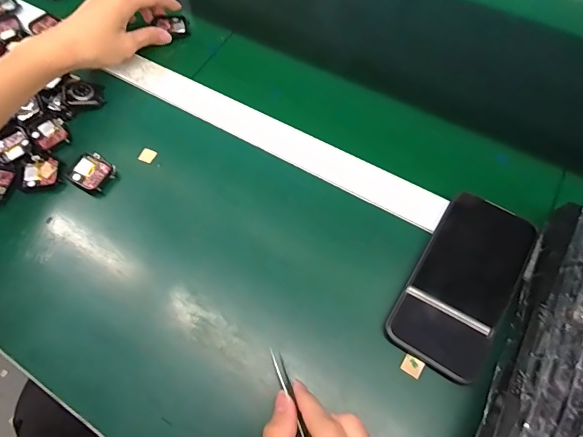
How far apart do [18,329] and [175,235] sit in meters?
0.161

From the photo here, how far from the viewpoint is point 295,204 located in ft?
1.369

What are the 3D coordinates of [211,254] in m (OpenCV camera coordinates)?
(-0.078, 0.035, 0.393)

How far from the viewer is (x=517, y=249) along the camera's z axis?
1.275ft

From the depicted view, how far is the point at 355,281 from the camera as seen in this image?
0.388 meters

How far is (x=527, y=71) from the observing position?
0.575m

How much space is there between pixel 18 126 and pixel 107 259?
0.198m

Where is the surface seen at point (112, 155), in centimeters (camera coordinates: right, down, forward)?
(-19.6, -6.9, 42.7)

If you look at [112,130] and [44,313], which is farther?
[112,130]

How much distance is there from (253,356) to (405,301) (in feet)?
0.455

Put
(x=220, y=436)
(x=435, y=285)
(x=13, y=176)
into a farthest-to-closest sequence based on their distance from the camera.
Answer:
(x=13, y=176) → (x=435, y=285) → (x=220, y=436)

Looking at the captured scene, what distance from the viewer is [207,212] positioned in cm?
40.5

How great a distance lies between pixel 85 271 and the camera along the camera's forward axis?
0.375 m

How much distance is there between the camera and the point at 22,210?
15.64 inches

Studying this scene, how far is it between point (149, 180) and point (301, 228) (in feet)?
0.549

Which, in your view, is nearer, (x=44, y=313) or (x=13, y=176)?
(x=44, y=313)

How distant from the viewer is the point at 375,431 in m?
0.333

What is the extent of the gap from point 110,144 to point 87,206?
77 mm

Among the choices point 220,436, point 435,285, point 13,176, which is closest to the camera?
point 220,436

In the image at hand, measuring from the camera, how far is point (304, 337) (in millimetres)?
367

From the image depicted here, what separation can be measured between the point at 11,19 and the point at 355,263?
1.795ft

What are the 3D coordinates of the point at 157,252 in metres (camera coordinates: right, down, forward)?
(-0.131, 0.033, 0.388)

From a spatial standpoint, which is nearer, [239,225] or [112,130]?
[239,225]
